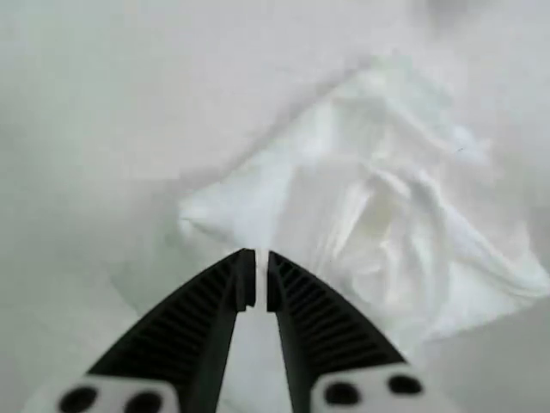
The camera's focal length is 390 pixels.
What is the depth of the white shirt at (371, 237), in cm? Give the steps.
True size ≈ 13.5 cm
Edges: (289, 125), (444, 335)
Size in the image = sqrt((444 - 289)^2 + (335 - 125)^2) = 261 px
Distance = focal length * true size / size in the image = 390 * 13.5 / 261 = 20.2 cm
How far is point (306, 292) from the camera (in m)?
0.109
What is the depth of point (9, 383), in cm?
21.7
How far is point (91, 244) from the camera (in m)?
0.197
